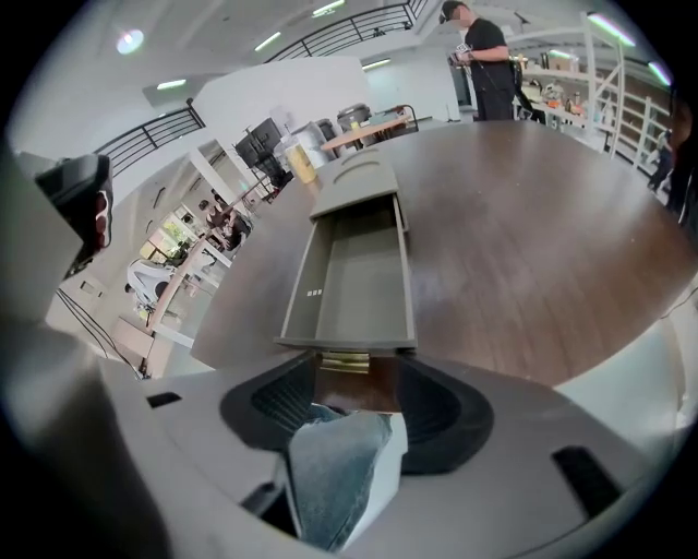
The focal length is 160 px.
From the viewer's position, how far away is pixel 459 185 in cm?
23.3

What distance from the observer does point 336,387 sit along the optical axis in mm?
138

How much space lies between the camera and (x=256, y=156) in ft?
10.073

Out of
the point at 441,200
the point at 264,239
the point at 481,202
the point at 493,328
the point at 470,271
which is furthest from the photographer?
the point at 264,239

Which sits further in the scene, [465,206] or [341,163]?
[341,163]

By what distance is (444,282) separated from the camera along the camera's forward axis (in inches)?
6.09

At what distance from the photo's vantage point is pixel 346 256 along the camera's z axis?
22.5 cm

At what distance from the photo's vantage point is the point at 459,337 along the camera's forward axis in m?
0.120

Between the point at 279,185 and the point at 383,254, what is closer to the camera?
the point at 383,254

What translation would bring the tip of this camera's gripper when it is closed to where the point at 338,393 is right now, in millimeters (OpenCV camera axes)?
(-5, 60, 27)

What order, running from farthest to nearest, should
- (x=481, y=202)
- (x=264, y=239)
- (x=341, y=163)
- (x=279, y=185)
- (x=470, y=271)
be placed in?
1. (x=279, y=185)
2. (x=264, y=239)
3. (x=341, y=163)
4. (x=481, y=202)
5. (x=470, y=271)

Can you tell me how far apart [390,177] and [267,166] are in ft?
13.412

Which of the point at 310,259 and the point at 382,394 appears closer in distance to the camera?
the point at 382,394

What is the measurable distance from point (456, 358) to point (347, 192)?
0.220m

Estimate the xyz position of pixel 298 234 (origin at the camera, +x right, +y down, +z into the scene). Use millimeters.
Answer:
(-113, -83, 337)

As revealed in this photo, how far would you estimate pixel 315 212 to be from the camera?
20.5 cm

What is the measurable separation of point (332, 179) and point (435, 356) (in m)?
0.293

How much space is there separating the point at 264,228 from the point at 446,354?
20.64 inches

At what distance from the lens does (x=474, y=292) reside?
0.136 m

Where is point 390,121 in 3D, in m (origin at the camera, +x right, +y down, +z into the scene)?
(0.369, -1.410, 1.190)

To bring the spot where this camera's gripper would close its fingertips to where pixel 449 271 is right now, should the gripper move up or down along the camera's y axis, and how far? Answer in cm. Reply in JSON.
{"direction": "up", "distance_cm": 5.5}

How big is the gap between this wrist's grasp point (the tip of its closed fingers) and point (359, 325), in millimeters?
58

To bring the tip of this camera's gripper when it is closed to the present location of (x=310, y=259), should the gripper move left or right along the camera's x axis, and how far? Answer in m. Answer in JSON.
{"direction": "left", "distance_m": 0.040}

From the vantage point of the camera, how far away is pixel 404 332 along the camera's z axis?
142mm

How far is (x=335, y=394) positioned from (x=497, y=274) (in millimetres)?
198

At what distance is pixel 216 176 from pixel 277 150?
2308 millimetres

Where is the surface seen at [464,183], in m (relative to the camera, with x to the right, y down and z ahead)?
(0.194, -0.153, 0.231)
